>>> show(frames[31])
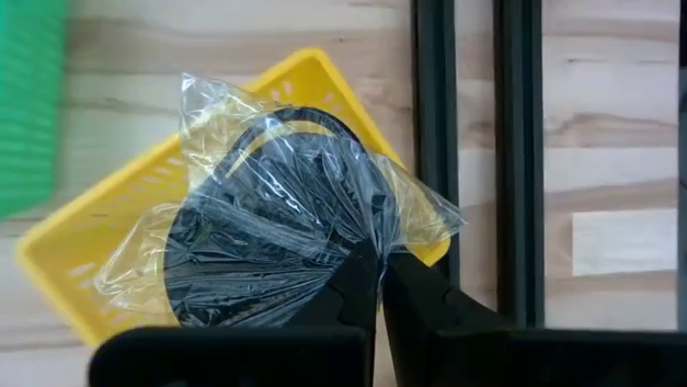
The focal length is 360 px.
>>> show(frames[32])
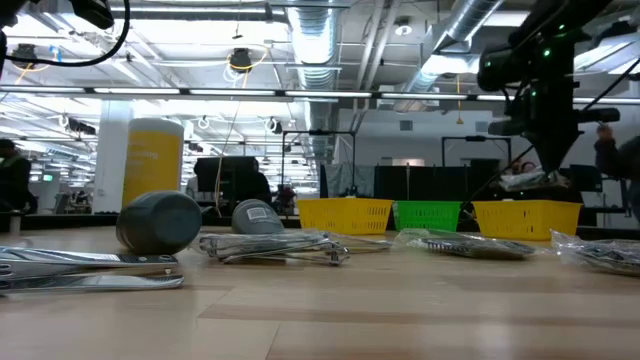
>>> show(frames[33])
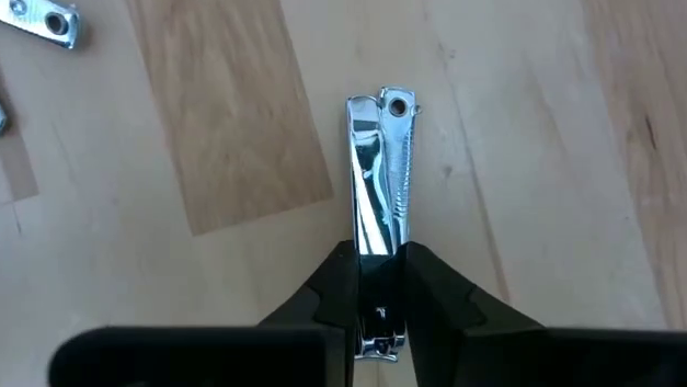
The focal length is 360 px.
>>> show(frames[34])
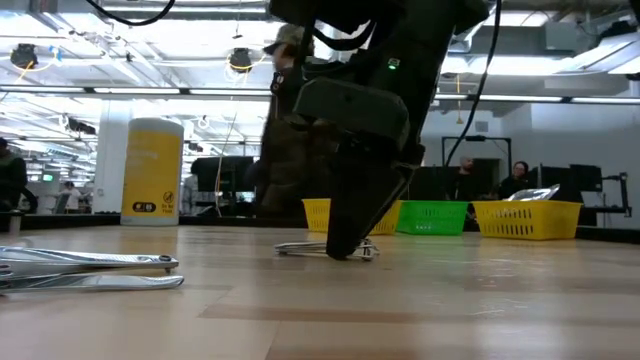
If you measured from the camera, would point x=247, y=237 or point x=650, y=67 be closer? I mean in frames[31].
point x=247, y=237
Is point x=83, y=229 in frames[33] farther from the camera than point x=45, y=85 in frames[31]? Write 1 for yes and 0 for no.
0
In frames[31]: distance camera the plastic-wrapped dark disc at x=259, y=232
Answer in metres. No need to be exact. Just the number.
0.13
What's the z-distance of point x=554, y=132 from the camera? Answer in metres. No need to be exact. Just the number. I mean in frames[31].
0.24
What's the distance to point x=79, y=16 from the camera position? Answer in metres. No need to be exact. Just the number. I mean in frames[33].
0.10
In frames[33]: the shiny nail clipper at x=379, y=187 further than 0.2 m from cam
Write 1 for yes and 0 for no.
0
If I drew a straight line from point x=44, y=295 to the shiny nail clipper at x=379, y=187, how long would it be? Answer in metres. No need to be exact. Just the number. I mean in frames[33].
0.11
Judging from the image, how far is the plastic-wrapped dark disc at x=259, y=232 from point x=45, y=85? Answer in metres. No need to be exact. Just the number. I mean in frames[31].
0.15
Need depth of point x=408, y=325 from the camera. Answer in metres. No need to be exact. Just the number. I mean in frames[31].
0.07
